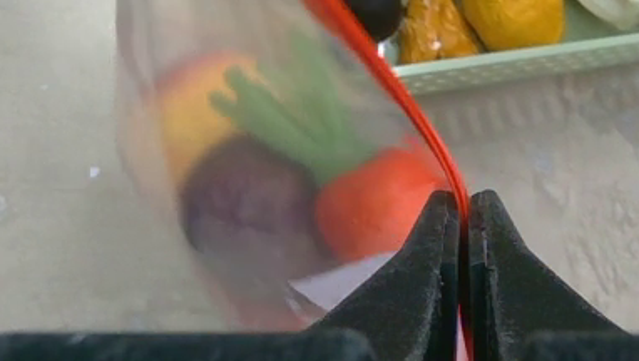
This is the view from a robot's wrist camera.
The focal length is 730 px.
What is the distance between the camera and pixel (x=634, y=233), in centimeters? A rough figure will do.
about 46 cm
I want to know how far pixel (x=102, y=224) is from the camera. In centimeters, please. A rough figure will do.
about 40 cm
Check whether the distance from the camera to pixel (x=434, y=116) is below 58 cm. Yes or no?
yes
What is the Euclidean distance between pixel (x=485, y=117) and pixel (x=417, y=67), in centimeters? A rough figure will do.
about 11 cm
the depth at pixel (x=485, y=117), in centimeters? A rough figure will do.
about 45 cm
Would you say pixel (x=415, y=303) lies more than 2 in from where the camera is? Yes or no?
yes
